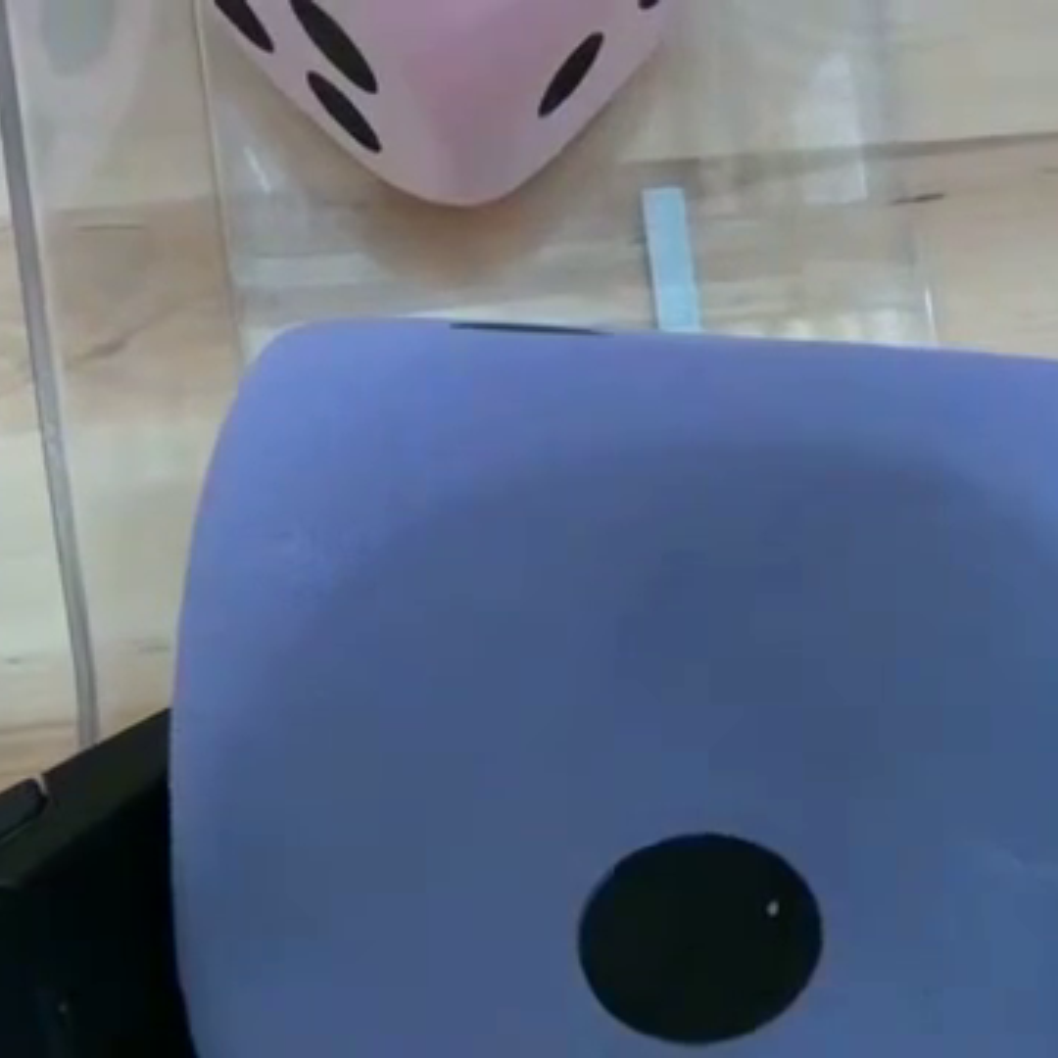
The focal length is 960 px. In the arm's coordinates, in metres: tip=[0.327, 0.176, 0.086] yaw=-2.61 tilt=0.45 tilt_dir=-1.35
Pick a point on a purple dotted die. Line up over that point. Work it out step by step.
Purple dotted die: at (700, 677)
Spot straight below the gripper: (661, 703)
Offset right in the image: about -0.009 m (measured parallel to the ground, though from here the point appears right of the landing spot)
Offset up in the image: about 0.006 m
Image right, in the arm's axes = (cos(yaw), sin(yaw)) = (cos(-2.61), sin(-2.61)) = (-0.862, -0.507)
Image up, in the arm's axes = (-sin(yaw), cos(yaw)) = (0.507, -0.862)
Move = offset right * image right + offset up * image up = -0.009 * (-0.862, -0.507) + 0.006 * (0.507, -0.862) = (0.011, -0.001) m
Goal = tip + move = (0.327, 0.176) + (0.011, -0.001) = (0.338, 0.175) m
Distance to move = sqrt(0.011^2 + (-0.001)^2) = 0.011 m
Lined up to begin with (within 0.02 m)? 0.011 < 0.02, so yes
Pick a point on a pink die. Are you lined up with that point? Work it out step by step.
Pink die: at (451, 72)
Spot straight below the gripper: (661, 703)
Offset right in the image: about -0.024 m
Offset up in the image: about 0.087 m
Image right, in the arm's axes = (cos(yaw), sin(yaw)) = (cos(-2.61), sin(-2.61)) = (-0.862, -0.507)
Image up, in the arm's axes = (-sin(yaw), cos(yaw)) = (0.507, -0.862)
Move = offset right * image right + offset up * image up = -0.024 * (-0.862, -0.507) + 0.087 * (0.507, -0.862) = (0.065, -0.063) m
Goal = tip + move = (0.327, 0.176) + (0.065, -0.063) = (0.392, 0.113) m
Distance to move = sqrt(0.065^2 + (-0.063)^2) = 0.091 m
Lined up (within 0.02 m)? 0.091 >= 0.02, so no
